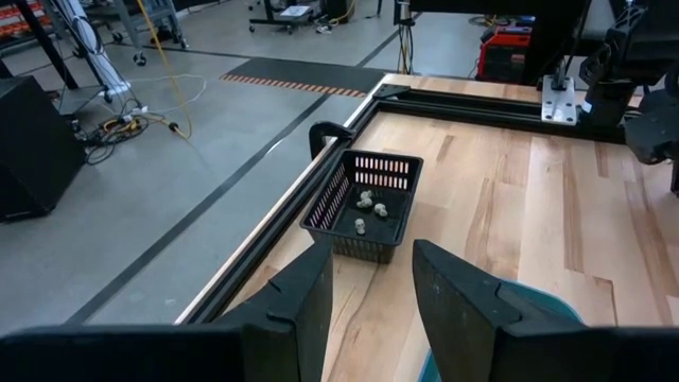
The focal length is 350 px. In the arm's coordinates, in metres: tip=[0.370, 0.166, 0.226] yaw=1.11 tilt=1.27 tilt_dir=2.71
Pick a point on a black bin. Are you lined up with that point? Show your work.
Black bin: at (380, 173)
Where the gripper would land if it went straight down: below the picture
Gap right in the picture ≈ 0.024 m
Gap up in the picture ≈ 0.319 m
Picture right, in the arm's axes = (cos(yaw), sin(yaw)) = (cos(1.11), sin(1.11)) = (0.445, 0.896)
Picture up, in the arm's axes = (-sin(yaw), cos(yaw)) = (-0.896, 0.445)
Move = gap right × picture right + gap up × picture up = 0.024 × (0.445, 0.896) + 0.319 × (-0.896, 0.445) = (-0.275, 0.163) m
Goal = tip + move = (0.370, 0.166) + (-0.275, 0.163) = (0.095, 0.329) m
Distance to move = √((-0.275)² + 0.163²) = 0.320 m
Lined up (within 0.02 m)? 0.320 ≥ 0.02, so no
